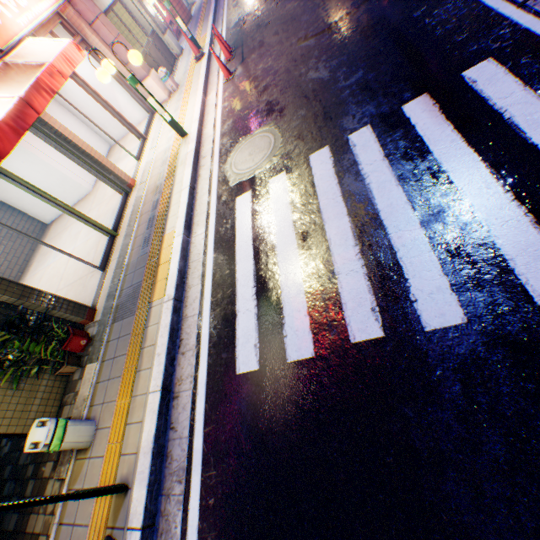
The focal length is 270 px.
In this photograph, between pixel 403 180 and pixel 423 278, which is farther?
pixel 403 180

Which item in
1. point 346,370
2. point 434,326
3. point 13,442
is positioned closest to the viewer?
point 434,326

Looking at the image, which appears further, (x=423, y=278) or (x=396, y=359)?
(x=423, y=278)

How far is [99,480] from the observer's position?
3.49 m

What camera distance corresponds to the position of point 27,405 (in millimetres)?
4367

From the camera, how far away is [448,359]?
2309 millimetres

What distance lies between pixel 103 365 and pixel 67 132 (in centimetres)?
546

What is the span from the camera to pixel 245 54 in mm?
8305

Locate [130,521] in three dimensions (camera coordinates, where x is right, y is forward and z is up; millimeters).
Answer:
(-1549, 2994, -2784)

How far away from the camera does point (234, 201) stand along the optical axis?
200 inches

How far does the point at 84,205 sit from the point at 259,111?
7.27m

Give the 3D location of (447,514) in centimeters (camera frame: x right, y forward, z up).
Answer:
(126, 192, -174)

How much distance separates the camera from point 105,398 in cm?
418

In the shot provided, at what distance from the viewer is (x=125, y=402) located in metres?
3.88

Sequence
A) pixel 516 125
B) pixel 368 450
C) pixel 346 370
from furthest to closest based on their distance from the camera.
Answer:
pixel 516 125 → pixel 346 370 → pixel 368 450

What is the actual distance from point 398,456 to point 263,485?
4.36 ft

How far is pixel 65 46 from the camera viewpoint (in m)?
5.66

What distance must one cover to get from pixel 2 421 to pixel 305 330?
4805 millimetres

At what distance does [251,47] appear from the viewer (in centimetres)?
834

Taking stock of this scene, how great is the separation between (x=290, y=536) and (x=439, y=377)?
1.88 meters

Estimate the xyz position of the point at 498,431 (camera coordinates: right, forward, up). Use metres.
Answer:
(1.66, 1.97, -1.18)

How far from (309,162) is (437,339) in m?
3.25

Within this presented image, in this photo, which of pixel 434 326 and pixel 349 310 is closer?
pixel 434 326
